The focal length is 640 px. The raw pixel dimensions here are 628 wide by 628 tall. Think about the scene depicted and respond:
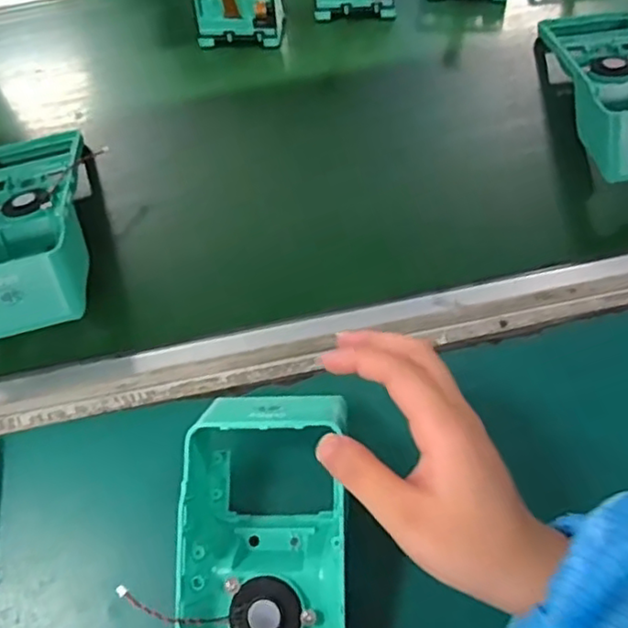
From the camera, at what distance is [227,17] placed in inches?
21.91

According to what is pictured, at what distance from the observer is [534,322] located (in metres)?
0.403

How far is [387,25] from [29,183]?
0.331 m

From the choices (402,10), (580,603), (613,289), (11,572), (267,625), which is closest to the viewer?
(580,603)

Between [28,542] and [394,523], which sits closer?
[394,523]

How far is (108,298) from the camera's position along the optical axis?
0.461 m

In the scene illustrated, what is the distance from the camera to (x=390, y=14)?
564mm

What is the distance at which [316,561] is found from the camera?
12.63 inches

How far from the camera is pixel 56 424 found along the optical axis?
0.399 meters

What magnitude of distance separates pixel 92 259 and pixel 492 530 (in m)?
0.330

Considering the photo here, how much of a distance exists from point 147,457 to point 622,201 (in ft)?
1.189

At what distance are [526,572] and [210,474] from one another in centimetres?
17.5

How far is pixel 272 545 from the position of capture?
0.340 meters

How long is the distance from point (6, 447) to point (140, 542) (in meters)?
0.102

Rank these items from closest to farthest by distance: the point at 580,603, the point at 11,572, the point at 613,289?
1. the point at 580,603
2. the point at 11,572
3. the point at 613,289

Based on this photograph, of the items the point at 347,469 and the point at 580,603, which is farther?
the point at 347,469

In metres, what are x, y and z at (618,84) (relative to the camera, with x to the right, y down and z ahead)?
(0.232, -0.175, 0.474)

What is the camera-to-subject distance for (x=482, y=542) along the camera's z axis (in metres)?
0.256

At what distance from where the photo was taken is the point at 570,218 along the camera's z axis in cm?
44.9

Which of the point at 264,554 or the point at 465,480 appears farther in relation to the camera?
the point at 264,554

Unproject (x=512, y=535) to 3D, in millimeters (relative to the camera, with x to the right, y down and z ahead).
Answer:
(82, 92, 259)

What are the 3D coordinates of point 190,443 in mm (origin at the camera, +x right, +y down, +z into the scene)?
(-63, 66, 328)

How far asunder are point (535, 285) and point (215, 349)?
214mm
